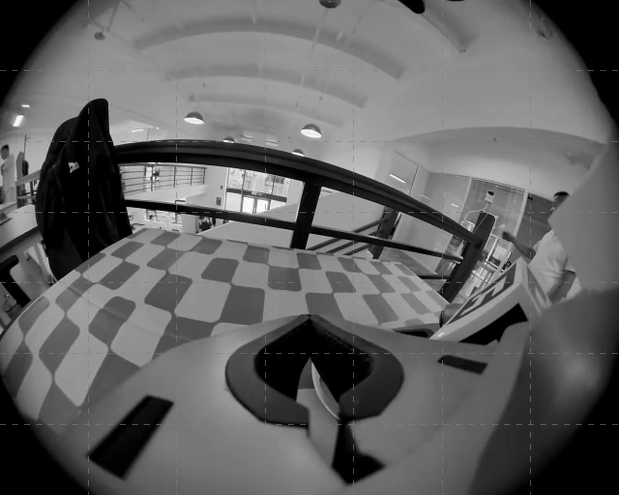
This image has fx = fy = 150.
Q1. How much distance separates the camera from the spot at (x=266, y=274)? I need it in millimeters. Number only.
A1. 337

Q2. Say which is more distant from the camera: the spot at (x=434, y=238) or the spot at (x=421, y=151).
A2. spot at (x=434, y=238)

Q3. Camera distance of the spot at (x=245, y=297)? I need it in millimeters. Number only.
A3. 257

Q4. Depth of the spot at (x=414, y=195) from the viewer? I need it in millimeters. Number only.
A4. 3861

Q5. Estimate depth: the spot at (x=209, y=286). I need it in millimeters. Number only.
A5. 251

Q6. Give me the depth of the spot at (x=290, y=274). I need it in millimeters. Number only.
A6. 361

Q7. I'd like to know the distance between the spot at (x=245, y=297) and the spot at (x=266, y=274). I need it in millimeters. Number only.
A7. 88

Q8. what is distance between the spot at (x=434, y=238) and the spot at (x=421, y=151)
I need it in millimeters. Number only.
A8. 2494

